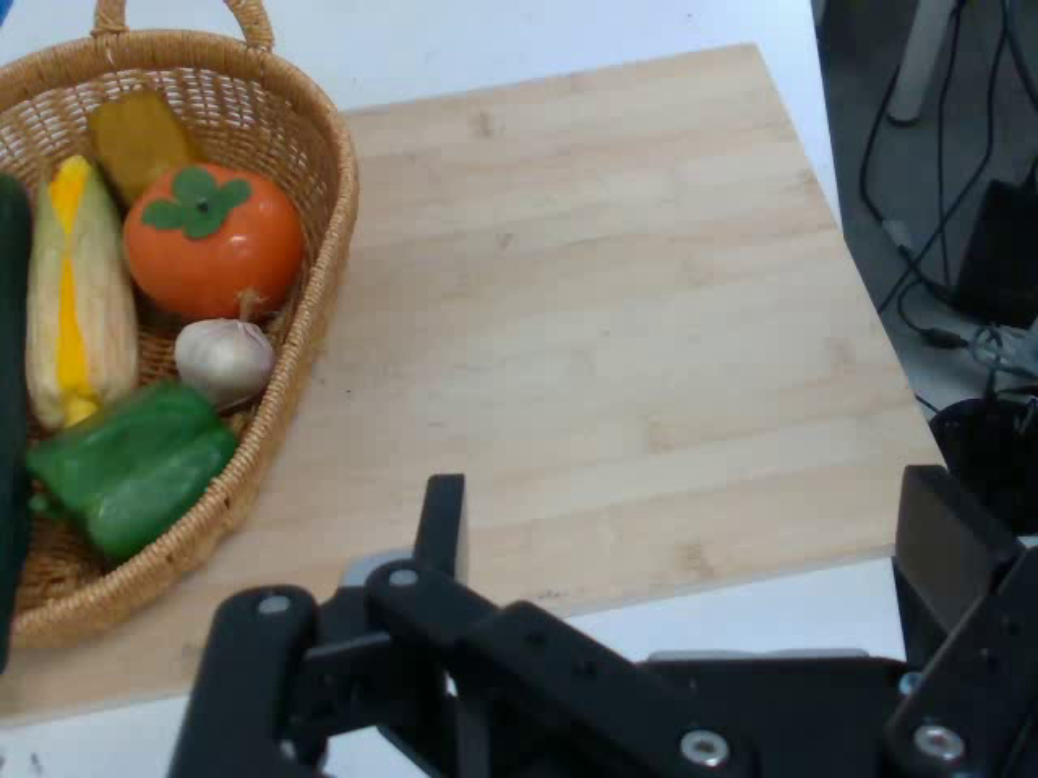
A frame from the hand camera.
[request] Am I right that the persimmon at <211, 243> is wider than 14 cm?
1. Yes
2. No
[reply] 2.
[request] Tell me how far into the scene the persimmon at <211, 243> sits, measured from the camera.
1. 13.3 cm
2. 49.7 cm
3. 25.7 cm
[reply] 2.
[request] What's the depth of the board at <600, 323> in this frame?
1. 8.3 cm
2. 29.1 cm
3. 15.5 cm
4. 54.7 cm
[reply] 4.
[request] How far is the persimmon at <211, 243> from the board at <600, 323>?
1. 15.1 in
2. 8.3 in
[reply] 2.
